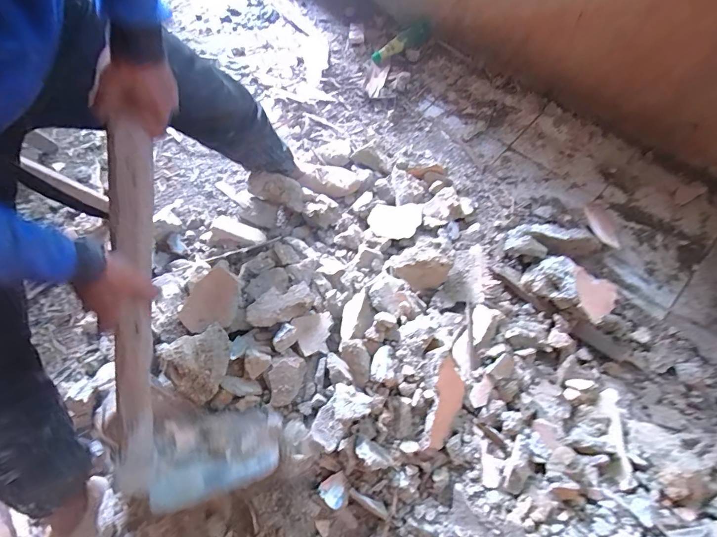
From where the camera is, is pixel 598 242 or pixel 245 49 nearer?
pixel 598 242

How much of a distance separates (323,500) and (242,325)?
36.3 cm

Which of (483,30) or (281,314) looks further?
(483,30)

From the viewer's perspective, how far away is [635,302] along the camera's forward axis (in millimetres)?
1044

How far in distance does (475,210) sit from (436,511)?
78.6 cm

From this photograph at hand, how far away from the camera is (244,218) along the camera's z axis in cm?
113.4

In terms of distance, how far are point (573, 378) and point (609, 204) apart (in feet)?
2.007

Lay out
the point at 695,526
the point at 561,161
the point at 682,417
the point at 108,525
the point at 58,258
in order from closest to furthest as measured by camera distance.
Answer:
the point at 58,258 → the point at 695,526 → the point at 108,525 → the point at 682,417 → the point at 561,161

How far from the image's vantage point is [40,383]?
0.637m

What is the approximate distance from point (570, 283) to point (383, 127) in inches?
31.40

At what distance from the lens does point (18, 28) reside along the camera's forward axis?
0.408 m

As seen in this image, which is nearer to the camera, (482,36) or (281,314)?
(281,314)

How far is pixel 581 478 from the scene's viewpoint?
73.7 cm

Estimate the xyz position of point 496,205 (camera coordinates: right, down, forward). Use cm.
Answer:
(41.7, -19.1, 117.6)

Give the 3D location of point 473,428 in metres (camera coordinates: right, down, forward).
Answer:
(0.222, 0.310, 0.752)

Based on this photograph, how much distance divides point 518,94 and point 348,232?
839mm

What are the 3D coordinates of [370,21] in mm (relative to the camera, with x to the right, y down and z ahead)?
(50, -1003, 1579)

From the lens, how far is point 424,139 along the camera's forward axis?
4.348ft

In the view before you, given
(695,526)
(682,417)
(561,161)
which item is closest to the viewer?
(695,526)

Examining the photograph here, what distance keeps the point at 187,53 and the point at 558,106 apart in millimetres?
1257

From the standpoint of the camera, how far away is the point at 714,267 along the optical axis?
1135mm

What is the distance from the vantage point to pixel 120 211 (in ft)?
1.636

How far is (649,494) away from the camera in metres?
0.719
